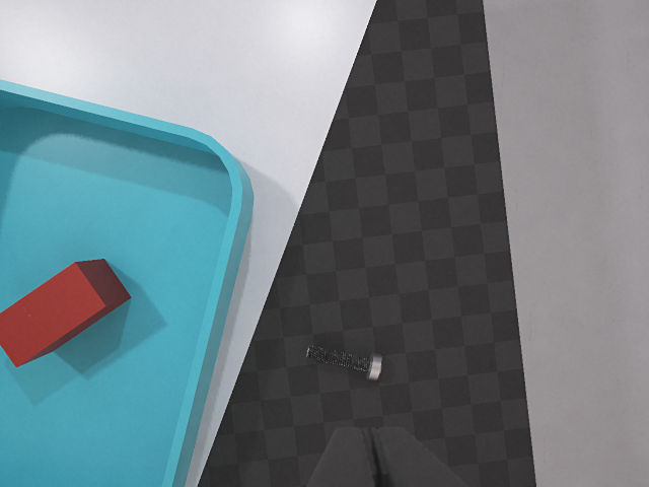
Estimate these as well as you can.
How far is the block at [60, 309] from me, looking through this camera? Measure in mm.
250 mm
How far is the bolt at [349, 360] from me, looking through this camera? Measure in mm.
280 mm
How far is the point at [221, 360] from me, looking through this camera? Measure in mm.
289 mm
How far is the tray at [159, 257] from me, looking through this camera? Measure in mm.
285 mm
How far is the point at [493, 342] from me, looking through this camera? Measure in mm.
292 mm
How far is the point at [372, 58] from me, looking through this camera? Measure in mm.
289 mm
